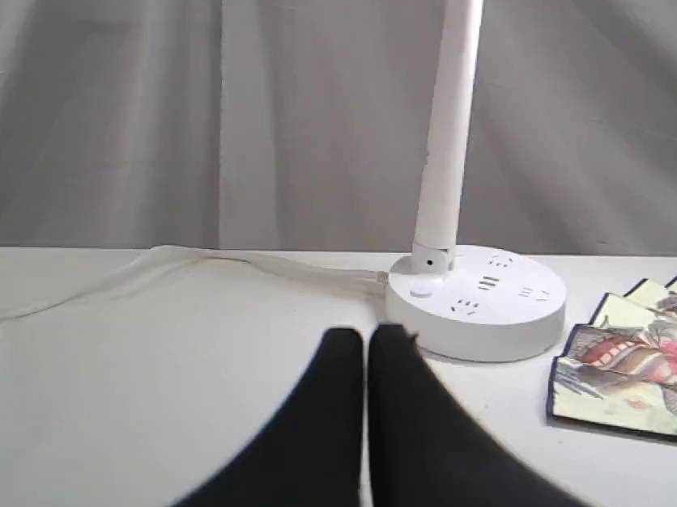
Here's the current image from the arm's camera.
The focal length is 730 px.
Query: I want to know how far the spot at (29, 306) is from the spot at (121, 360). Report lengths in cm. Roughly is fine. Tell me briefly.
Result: 13 cm or so.
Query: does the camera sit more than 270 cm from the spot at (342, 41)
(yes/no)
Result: No.
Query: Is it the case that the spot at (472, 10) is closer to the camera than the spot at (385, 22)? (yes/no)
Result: Yes.
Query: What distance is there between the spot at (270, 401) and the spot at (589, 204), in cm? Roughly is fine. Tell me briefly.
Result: It comes to 126 cm.
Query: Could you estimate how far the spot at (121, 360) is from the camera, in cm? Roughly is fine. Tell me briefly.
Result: Roughly 55 cm from the viewpoint.
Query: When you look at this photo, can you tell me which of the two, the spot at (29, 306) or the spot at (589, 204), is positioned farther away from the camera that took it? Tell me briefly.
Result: The more distant is the spot at (589, 204).
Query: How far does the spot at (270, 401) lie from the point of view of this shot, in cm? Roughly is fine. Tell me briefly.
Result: 50 cm, roughly.
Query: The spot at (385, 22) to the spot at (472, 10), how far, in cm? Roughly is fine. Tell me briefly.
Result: It comes to 89 cm.
